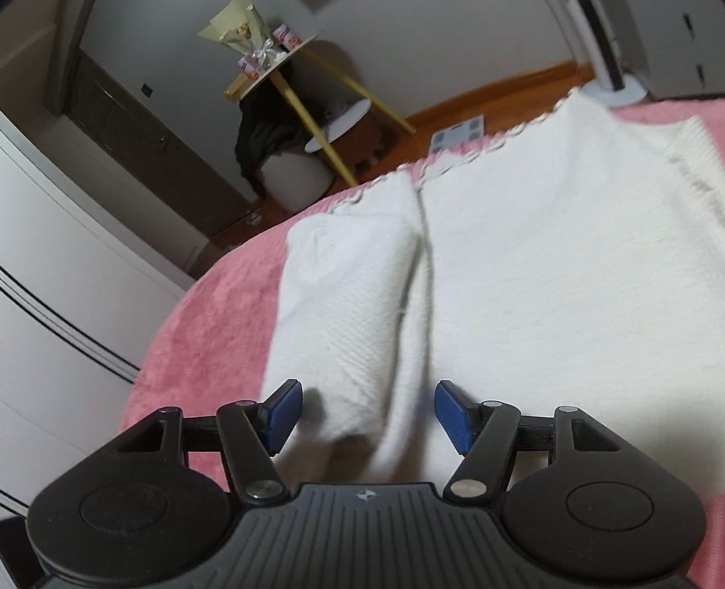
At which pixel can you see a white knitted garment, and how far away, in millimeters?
(524, 290), 155 millimeters

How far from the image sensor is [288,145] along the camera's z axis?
158.0cm

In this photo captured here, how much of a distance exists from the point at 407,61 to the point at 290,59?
591mm

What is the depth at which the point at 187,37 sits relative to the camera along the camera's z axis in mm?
1405

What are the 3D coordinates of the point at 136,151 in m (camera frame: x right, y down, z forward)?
(-1.958, -1.263, 2.343)

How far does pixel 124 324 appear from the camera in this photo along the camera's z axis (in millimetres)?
1203

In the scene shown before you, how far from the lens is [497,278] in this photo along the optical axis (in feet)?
0.558

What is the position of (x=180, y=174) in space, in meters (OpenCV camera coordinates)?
(-1.526, -1.017, 2.495)

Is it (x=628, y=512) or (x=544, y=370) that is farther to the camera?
(x=544, y=370)

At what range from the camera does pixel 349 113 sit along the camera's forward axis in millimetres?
1495

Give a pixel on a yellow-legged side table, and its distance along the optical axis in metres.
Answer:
(293, 99), 1.297 metres

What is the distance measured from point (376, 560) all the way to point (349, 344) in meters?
0.132

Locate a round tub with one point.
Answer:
[286, 173]

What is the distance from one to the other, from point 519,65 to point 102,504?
172.9cm

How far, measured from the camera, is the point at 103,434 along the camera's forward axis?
40.91 inches

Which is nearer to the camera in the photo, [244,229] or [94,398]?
[94,398]

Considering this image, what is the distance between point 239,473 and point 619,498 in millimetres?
75

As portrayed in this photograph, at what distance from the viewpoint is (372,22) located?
1.222 metres

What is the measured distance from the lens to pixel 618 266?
0.124 meters

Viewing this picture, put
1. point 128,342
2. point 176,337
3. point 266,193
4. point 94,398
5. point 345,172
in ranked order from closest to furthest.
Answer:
point 176,337 < point 94,398 < point 128,342 < point 345,172 < point 266,193
